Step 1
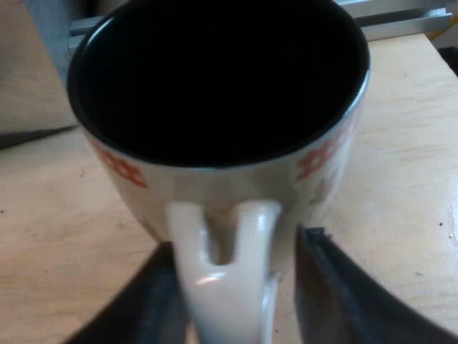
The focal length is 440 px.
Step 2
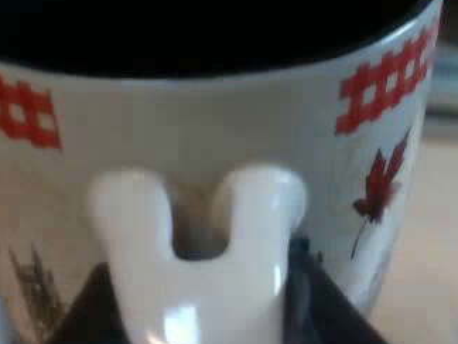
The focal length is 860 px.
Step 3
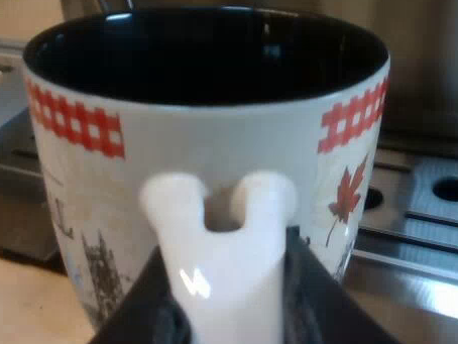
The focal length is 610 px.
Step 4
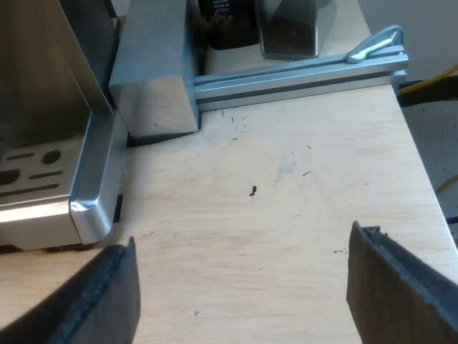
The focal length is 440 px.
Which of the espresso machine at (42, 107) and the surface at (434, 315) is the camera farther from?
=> the espresso machine at (42, 107)
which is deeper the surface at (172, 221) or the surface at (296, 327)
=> the surface at (172, 221)
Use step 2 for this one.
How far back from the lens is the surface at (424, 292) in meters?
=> 0.354 m
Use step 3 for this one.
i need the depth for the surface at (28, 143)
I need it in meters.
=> 0.396 m
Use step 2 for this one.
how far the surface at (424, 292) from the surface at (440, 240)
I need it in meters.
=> 0.032 m
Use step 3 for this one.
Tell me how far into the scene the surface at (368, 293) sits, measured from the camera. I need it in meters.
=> 0.250 m
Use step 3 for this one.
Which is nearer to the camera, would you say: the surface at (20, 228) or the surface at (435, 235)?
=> the surface at (435, 235)
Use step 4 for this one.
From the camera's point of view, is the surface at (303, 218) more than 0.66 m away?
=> no
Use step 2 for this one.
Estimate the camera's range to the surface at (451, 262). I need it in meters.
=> 0.366 m
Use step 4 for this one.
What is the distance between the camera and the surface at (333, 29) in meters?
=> 0.595 m
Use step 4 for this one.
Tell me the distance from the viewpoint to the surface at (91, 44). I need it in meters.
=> 0.452 m
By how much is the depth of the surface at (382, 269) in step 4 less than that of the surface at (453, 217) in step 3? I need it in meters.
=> 0.180 m
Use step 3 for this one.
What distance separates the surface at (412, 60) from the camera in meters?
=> 0.334 m
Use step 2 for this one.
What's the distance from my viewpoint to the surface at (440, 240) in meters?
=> 0.376 m
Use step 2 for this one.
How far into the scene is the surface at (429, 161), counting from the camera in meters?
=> 0.414 m
